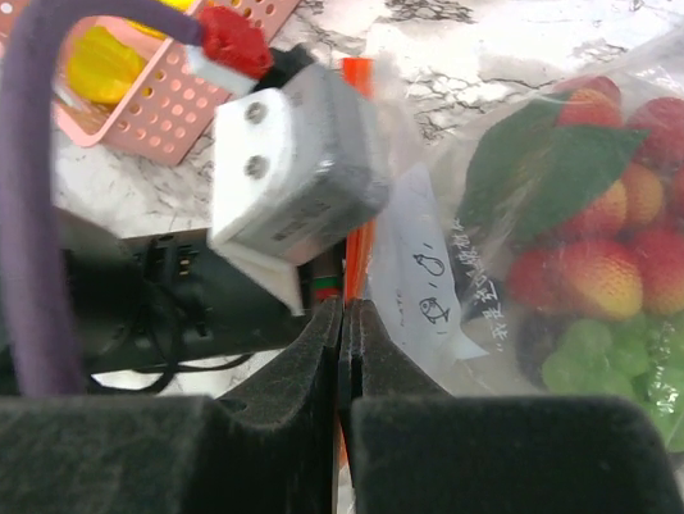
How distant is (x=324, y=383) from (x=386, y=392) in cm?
1.2

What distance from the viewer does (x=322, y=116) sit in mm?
119

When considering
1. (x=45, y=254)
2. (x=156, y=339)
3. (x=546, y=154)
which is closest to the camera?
(x=45, y=254)

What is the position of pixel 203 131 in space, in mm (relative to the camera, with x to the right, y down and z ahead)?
(-114, -103, 418)

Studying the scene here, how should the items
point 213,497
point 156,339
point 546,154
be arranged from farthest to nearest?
point 546,154 → point 156,339 → point 213,497

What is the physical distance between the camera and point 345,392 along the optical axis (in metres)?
0.083

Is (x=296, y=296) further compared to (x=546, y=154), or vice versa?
(x=546, y=154)

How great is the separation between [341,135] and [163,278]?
0.112 m

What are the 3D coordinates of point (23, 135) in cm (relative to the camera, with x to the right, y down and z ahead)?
(-4.4, -1.7, 7.2)

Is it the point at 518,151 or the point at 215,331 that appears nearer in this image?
the point at 215,331

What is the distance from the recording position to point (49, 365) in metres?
0.071

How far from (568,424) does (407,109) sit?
1.115 ft

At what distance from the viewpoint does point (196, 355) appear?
0.207m

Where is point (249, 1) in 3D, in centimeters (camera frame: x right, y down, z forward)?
(-6.8, -18.7, 36.7)

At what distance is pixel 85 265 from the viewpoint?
0.148 m

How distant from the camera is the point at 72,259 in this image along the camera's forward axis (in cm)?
14.2

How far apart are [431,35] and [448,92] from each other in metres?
0.048

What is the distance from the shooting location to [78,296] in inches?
5.70

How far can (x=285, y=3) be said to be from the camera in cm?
39.1

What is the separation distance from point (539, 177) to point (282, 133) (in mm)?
140

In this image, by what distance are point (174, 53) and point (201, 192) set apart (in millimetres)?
110

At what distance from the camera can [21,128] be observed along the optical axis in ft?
0.235

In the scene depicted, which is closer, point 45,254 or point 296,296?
point 45,254
